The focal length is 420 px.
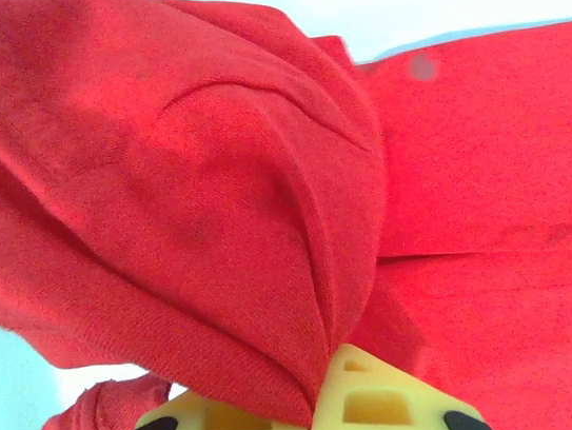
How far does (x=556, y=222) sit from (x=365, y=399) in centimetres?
20.4

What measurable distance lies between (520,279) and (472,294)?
0.094ft

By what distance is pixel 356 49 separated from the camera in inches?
10.38

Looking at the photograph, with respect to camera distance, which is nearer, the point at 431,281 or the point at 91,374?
the point at 431,281

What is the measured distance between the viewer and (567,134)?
0.723 ft

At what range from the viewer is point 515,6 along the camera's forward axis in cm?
22.7

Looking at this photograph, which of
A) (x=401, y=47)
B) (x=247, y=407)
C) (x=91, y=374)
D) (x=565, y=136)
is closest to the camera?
(x=247, y=407)

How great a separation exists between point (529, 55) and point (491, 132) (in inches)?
1.85

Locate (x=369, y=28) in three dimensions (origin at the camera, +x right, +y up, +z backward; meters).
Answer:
(0.053, 0.118, -0.259)

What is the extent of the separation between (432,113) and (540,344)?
0.489ft

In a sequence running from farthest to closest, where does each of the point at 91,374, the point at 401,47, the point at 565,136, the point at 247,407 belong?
1. the point at 91,374
2. the point at 401,47
3. the point at 565,136
4. the point at 247,407

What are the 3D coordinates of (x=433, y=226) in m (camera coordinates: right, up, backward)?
(0.089, -0.007, -0.247)

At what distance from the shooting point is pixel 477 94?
0.779 feet

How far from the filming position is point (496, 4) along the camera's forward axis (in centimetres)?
23.1

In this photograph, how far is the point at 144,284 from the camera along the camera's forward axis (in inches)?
2.73

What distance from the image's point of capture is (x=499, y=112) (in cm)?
23.3

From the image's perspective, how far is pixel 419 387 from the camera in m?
0.071

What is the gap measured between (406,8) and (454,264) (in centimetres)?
15.9

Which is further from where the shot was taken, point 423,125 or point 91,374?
point 91,374

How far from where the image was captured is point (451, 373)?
0.800 feet

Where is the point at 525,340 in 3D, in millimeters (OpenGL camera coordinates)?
(139, -73, -233)

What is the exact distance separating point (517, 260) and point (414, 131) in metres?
0.098
